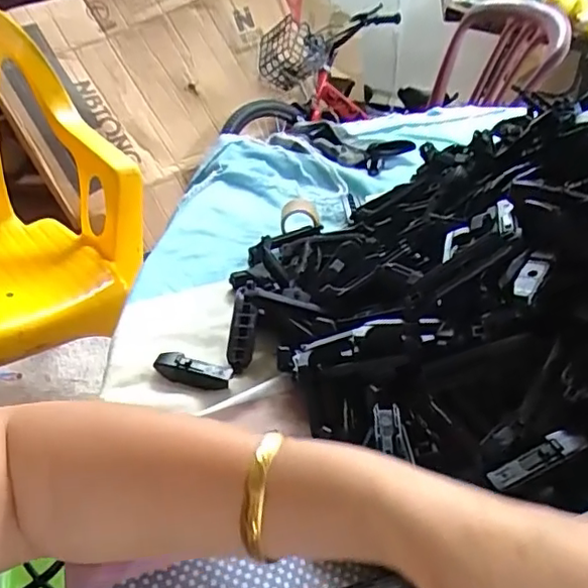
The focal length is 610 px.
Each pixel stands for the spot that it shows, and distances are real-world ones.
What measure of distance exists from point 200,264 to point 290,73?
196.1cm

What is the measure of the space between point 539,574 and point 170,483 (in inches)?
5.79

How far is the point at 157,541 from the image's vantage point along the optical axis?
0.880 ft

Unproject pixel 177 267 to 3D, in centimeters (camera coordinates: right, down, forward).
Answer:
(-10.0, -2.2, 52.2)

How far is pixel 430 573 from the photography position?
20.9 centimetres

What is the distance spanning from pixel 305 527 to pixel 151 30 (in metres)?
2.427

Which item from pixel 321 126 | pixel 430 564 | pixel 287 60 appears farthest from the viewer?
pixel 287 60

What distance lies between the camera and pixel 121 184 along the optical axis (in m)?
1.175

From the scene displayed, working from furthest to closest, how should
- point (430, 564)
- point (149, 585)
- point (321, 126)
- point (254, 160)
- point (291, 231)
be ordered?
point (321, 126), point (254, 160), point (291, 231), point (149, 585), point (430, 564)

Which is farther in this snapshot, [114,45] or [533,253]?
[114,45]

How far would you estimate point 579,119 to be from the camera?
458mm

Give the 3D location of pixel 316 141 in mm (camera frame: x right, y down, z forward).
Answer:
(26, -181, 743)

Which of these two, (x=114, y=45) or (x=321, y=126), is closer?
(x=321, y=126)

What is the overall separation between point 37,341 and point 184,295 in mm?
727

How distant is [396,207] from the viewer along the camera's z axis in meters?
0.543

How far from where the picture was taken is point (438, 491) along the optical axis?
0.714 feet

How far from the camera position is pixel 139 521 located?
0.264 m

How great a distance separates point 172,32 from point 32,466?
7.762ft

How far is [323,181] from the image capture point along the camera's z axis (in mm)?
682

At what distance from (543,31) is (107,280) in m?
1.229

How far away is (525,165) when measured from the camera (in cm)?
43.7

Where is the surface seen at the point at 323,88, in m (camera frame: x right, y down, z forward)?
(0.108, -0.768, 2.341)

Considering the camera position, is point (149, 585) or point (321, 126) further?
point (321, 126)
